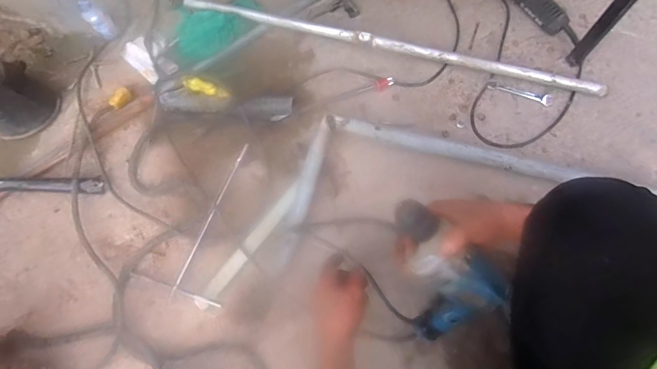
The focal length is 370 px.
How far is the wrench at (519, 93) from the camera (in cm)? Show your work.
Edges: (487, 83), (551, 101)
Actual size across the view: about 14.6 cm
Size in the image = sqrt((551 - 487)^2 + (101 - 83)^2) = 66 px
Distance = focal length * actual size / size in the image = 370 * 14.6 / 66 = 81.8 cm
